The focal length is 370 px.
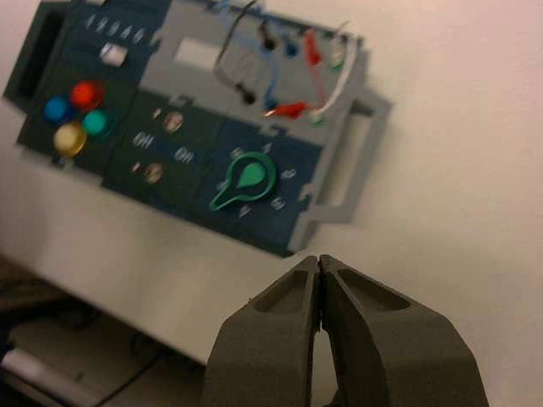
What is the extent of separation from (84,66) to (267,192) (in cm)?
24.3

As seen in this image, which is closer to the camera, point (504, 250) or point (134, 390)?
point (504, 250)

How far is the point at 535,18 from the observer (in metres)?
0.38

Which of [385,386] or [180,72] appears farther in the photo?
[180,72]

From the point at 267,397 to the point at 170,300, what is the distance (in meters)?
0.40

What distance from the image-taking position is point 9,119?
51.6cm

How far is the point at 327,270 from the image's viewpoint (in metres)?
0.12

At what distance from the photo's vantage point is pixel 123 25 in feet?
1.28

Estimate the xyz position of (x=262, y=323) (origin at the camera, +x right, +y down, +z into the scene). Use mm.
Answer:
(-2, 27, 83)

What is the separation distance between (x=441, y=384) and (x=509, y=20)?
46.5 centimetres

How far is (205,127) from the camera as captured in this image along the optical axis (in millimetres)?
361

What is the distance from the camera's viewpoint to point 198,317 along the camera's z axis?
1.431 feet

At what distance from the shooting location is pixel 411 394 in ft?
0.22

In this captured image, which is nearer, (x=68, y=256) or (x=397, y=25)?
(x=397, y=25)

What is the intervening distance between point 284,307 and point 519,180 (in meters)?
0.39

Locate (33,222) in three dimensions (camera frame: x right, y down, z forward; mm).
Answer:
(-305, 24, 494)

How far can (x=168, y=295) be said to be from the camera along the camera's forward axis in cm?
44.6

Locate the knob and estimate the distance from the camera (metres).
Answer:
[247,180], 0.326 metres
